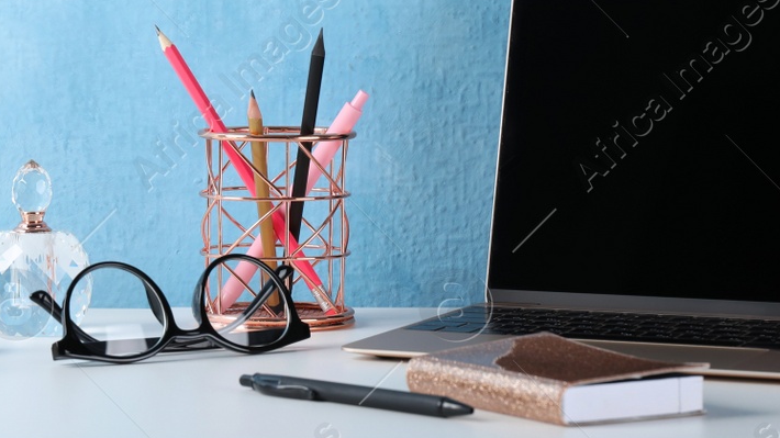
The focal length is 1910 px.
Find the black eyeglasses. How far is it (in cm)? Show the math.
Position in the image: (153, 326)
Edge pixels: (30, 299), (297, 309)
Size in pixels = sqrt((297 - 30)^2 + (309 - 299)^2) = 267 px
True size: about 14.5 cm
Depth = focal length * true size / size in pixels = 1910 * 14.5 / 267 = 103.7 cm
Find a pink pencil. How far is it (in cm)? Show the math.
Position in the image: (242, 170)
Edge pixels: (157, 30), (326, 307)
Size in pixels = sqrt((326 - 157)^2 + (307 - 30)^2) = 324 px
True size: about 18.4 cm
Depth = focal length * true size / size in pixels = 1910 * 18.4 / 324 = 108.5 cm
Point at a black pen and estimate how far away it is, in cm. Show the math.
Position in the image: (355, 395)
Edge pixels: (241, 381), (472, 411)
Size in pixels = sqrt((472 - 241)^2 + (411 - 381)^2) = 233 px
True size: about 10.5 cm
Depth = focal length * true size / size in pixels = 1910 * 10.5 / 233 = 86.1 cm
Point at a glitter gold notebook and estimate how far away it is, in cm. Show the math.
Position in the image: (558, 382)
Edge pixels: (408, 369), (702, 393)
Size in pixels = sqrt((702 - 408)^2 + (393 - 369)^2) = 295 px
True size: about 12.9 cm
Depth = focal length * true size / size in pixels = 1910 * 12.9 / 295 = 83.5 cm
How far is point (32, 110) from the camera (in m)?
1.171
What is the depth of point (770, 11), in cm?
106.8
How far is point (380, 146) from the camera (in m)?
1.162
